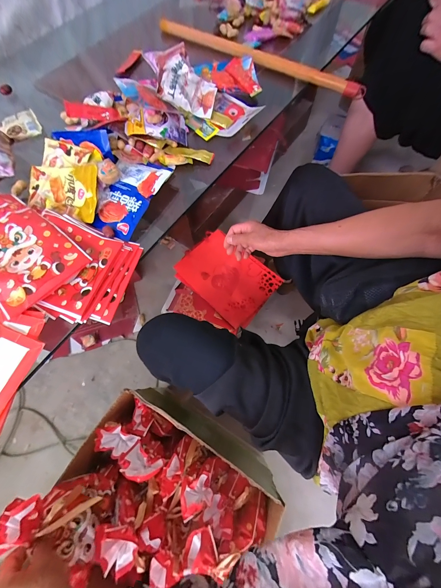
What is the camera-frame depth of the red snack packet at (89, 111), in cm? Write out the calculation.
Edge pixels: (64, 108), (121, 116)
Physical span across the line of sight ~ 11.8 cm
Span in the image = sqrt((121 - 64)**2 + (116 - 108)**2) = 58 px
Focal length ~ 240 px
Depth = focal length * physical span / span in the image = 240 * 11.8 / 58 = 48.8 cm
